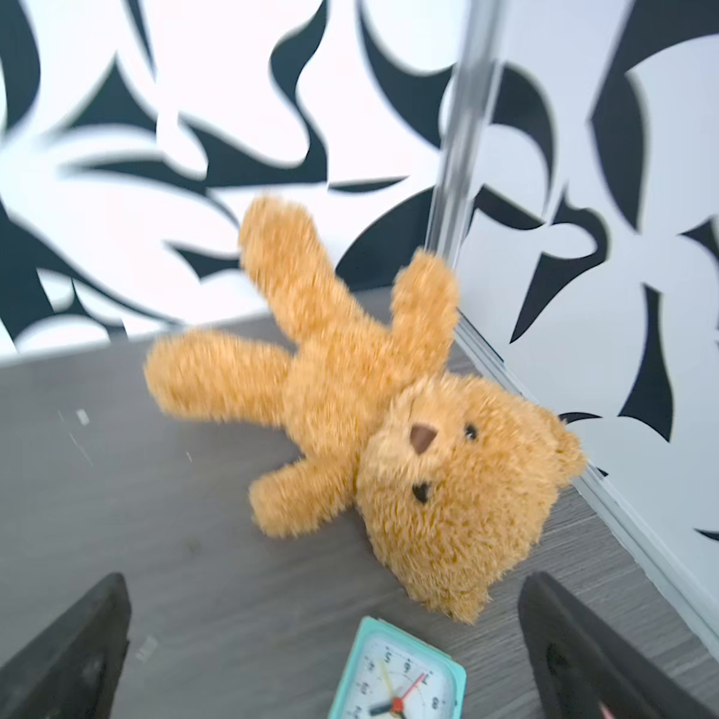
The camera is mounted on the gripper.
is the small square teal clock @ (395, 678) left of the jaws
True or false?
false
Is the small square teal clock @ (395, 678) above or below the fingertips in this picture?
below
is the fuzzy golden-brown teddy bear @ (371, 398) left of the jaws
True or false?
false
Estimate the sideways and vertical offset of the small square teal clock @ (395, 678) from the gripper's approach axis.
right 3.2 centimeters, down 15.3 centimeters
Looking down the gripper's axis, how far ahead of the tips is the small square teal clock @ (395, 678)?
about 6.1 centimeters
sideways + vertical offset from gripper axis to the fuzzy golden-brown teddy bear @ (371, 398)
right 2.6 centimeters, down 6.9 centimeters
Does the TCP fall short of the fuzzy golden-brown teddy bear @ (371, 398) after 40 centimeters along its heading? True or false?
false
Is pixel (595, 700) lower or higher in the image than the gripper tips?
lower
